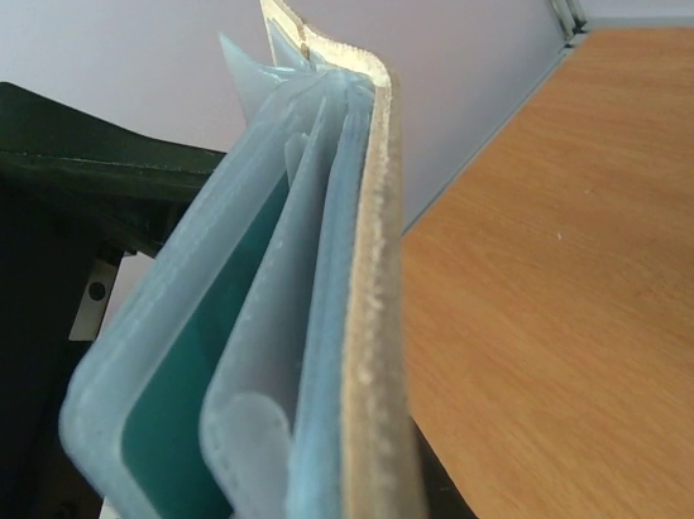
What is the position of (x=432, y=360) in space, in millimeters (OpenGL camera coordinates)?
(92, -108, -526)

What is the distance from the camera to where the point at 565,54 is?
28.29 inches

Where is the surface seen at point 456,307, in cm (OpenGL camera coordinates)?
(12.2, -5.3, -54.8)

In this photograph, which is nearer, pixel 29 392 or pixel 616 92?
pixel 29 392

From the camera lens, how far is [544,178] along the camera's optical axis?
578mm

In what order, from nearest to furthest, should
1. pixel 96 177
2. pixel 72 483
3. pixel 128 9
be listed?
pixel 96 177, pixel 72 483, pixel 128 9

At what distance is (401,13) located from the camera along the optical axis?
63.8cm

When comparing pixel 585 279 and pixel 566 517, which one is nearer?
pixel 566 517

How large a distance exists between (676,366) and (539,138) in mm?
346

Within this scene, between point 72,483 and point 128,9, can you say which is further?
point 128,9

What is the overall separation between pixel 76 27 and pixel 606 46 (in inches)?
24.88

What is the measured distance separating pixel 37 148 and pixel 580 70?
70.0 centimetres

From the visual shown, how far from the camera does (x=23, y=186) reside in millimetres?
117

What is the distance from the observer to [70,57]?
1.667ft

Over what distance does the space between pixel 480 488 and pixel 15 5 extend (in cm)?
61.1

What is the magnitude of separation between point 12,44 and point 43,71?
32 mm

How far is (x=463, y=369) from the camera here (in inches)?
19.54

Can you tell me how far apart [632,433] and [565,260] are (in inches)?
7.21

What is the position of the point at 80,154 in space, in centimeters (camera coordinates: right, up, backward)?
(-5.6, 2.2, -10.6)

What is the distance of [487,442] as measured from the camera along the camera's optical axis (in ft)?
1.427

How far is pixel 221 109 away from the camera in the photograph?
1.937 feet

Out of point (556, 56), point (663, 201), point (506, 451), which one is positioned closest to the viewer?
point (506, 451)

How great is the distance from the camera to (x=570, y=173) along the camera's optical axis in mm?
556
